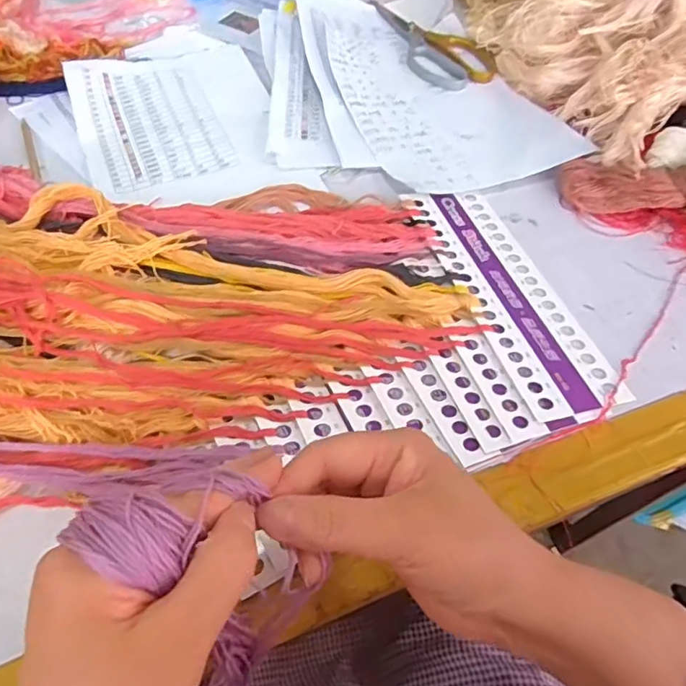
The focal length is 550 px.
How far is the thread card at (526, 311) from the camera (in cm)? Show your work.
Opposite edges: (418, 195), (591, 419)
Physical span ~ 23.3 cm
Span in the image = sqrt((591 - 418)**2 + (419 - 195)**2) = 283 px
Depth = focal length * physical span / span in the image = 550 * 23.3 / 283 = 45.3 cm
